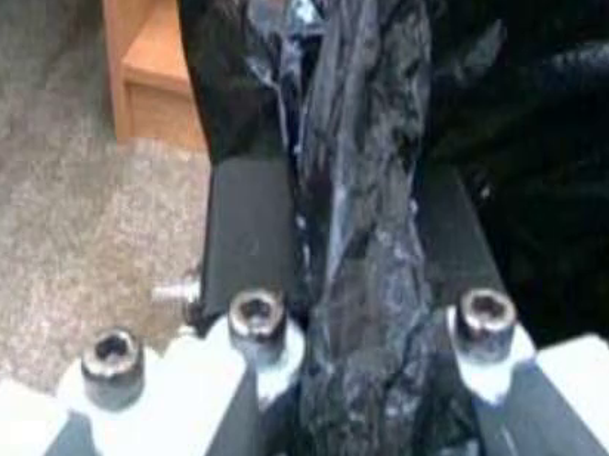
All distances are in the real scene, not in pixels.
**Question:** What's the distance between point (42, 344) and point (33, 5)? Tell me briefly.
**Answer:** Close to 14.9 in.

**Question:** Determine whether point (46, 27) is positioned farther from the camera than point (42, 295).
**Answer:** Yes.

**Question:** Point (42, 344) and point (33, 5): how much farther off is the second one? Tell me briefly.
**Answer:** My estimate is 9.9 in.

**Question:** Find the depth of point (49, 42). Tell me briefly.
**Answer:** Somewhere near 29.7 in.

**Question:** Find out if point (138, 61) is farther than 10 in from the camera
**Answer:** Yes.

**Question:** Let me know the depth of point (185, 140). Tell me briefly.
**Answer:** Point (185, 140) sits about 26.2 in away.

